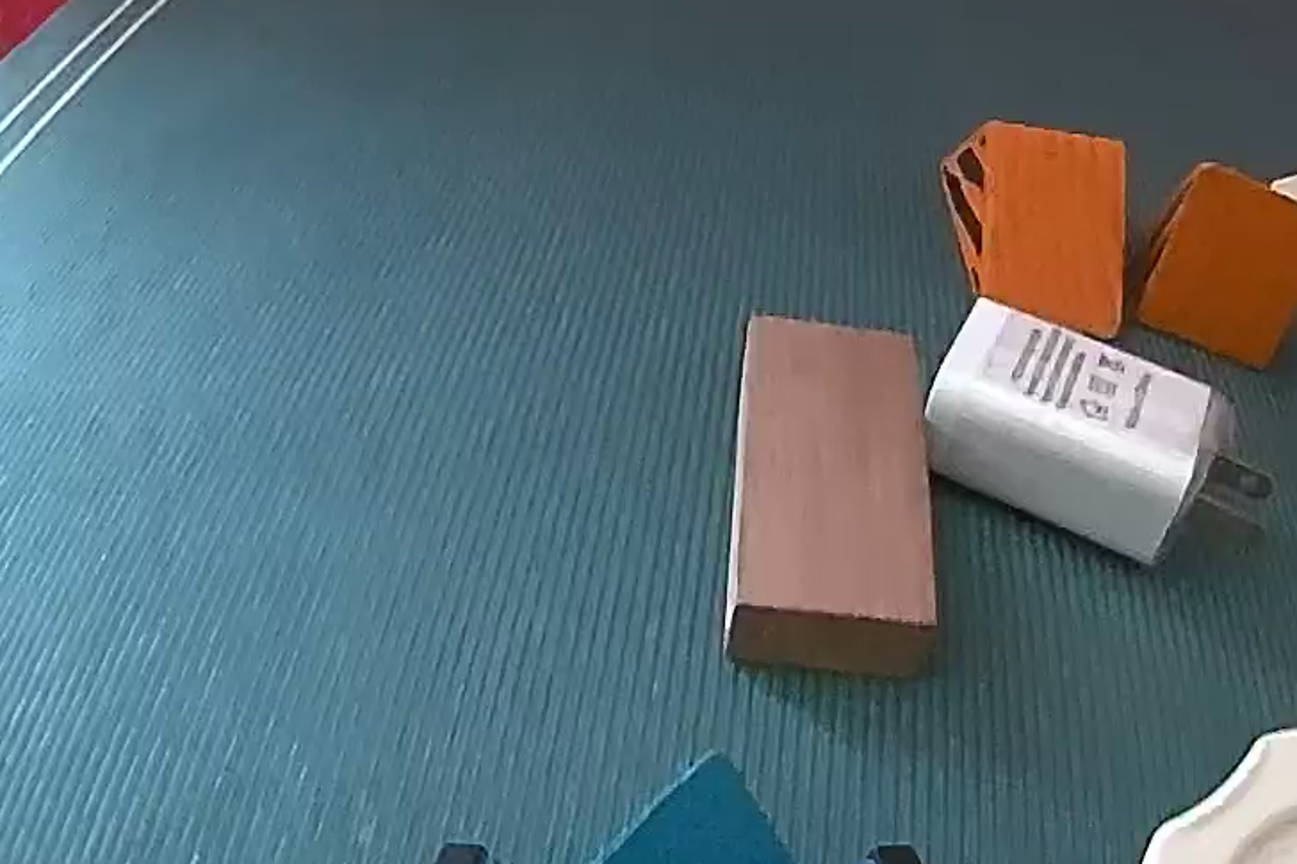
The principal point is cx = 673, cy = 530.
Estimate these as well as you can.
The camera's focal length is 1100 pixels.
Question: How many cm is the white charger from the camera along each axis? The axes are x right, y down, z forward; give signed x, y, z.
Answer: [6.0, -2.2, 15.1]

